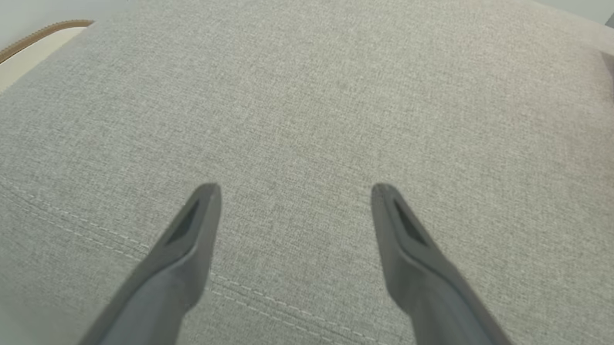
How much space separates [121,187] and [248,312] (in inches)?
3.84

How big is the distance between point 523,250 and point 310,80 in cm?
16.8

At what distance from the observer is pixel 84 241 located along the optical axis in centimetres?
20.0

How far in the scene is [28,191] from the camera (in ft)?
0.67

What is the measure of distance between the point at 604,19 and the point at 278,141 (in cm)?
79.5

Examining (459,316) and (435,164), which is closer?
(459,316)

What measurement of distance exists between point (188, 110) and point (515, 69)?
10.26 inches

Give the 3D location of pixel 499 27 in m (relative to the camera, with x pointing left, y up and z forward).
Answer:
(-0.181, 0.137, 0.364)

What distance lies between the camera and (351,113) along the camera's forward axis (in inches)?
9.97

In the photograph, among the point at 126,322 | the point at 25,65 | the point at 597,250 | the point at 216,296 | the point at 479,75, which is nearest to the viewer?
the point at 126,322

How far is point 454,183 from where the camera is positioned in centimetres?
23.2

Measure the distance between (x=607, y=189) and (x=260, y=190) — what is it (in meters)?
0.22

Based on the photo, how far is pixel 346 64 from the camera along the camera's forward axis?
0.936 ft

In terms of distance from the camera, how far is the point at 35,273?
21.1 cm

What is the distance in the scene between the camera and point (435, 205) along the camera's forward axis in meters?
0.22

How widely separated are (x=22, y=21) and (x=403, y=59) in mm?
584

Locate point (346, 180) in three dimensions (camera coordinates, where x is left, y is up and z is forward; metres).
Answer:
(-0.023, -0.005, 0.223)

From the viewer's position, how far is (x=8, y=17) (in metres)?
0.52

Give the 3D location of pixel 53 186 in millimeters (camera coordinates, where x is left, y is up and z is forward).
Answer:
(143, -8, 204)

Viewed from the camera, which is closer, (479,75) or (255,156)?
(255,156)

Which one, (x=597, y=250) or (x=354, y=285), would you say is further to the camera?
(x=597, y=250)

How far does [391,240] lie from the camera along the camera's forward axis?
8.7 cm

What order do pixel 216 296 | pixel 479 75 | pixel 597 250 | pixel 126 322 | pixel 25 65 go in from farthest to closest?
pixel 25 65, pixel 479 75, pixel 597 250, pixel 216 296, pixel 126 322
